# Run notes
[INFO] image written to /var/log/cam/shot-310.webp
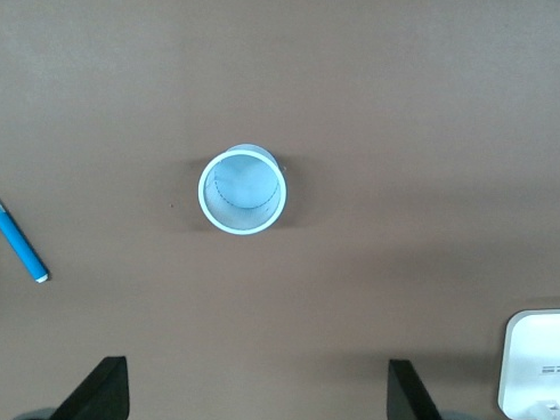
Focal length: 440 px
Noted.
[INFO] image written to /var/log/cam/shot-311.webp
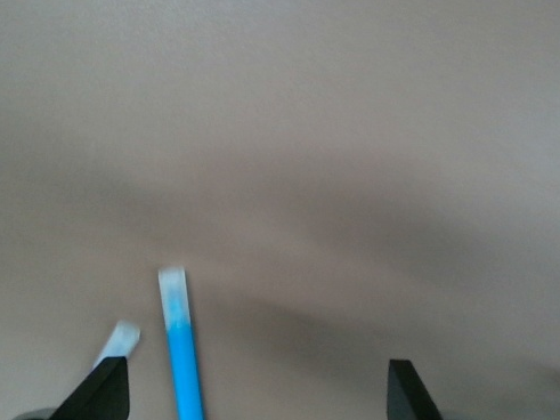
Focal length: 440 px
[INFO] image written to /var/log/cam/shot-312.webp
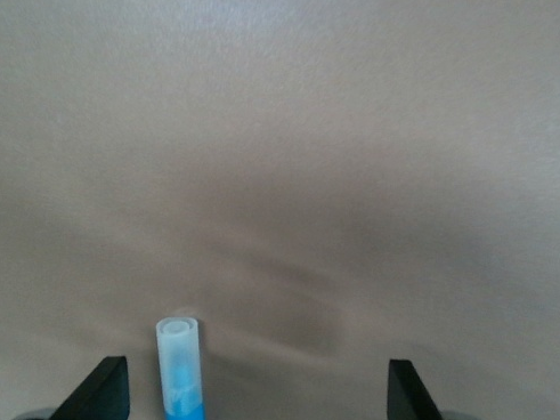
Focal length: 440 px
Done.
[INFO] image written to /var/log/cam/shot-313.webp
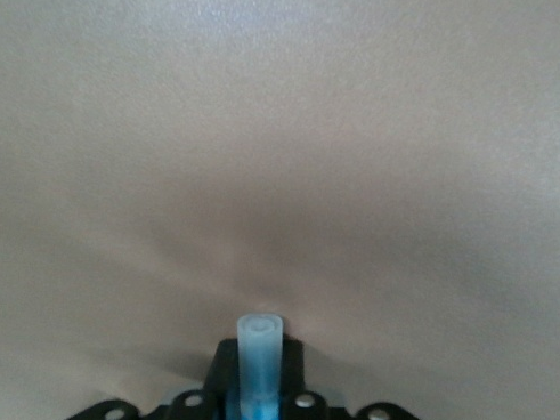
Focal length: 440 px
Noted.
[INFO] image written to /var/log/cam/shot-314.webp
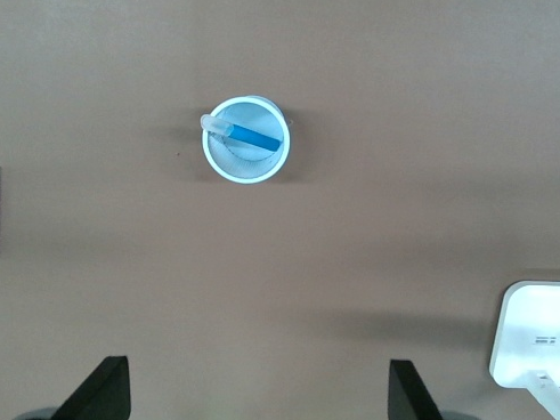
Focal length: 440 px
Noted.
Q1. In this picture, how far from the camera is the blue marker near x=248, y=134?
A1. 49.4cm

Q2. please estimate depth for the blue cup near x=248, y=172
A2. 49.6cm

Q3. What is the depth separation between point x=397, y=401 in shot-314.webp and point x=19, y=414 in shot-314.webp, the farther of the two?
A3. 55.0cm

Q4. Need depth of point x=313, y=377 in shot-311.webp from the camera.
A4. 28.0cm

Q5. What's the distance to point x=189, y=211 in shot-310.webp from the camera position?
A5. 56.1cm

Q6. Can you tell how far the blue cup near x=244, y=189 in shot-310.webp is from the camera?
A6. 55.3cm

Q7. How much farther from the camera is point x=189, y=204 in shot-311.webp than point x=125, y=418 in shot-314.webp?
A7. 10.6cm

